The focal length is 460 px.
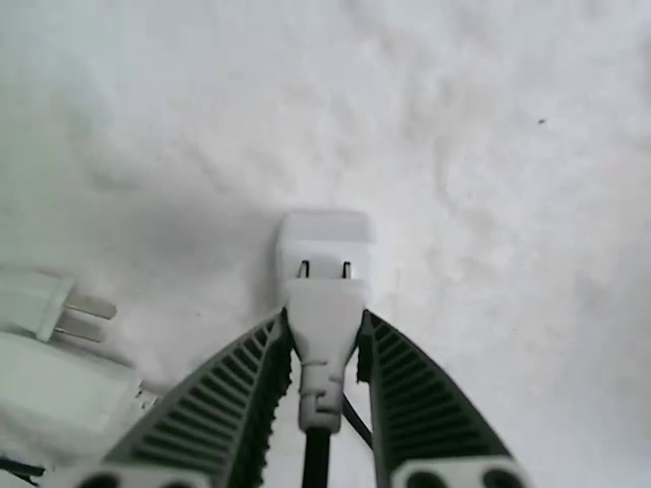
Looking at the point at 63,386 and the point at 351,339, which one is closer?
the point at 351,339

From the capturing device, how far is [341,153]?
0.143 meters

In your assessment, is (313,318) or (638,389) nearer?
(313,318)

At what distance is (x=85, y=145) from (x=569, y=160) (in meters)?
0.144

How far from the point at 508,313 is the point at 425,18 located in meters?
0.099

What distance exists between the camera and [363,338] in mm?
117

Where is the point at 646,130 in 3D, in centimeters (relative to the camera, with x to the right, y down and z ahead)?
(9.7, -3.2, 13.5)

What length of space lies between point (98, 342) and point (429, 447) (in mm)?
115

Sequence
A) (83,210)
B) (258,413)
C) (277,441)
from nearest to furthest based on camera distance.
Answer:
(258,413) < (83,210) < (277,441)

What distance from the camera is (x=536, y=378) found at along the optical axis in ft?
0.572

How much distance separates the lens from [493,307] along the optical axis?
159mm

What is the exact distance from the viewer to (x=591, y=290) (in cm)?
15.3

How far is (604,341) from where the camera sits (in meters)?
0.163

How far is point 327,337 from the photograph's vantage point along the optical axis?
11.8 centimetres

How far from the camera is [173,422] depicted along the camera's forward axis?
8.8 centimetres

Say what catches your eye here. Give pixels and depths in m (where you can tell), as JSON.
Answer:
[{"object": "white plug", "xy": [322, 305], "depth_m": 0.122}, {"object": "socket", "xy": [322, 236]}, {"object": "loose plug", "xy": [42, 303], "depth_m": 0.141}]

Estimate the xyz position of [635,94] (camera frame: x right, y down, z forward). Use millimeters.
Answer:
(92, -42, 133)

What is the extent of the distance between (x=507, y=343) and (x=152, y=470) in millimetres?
131
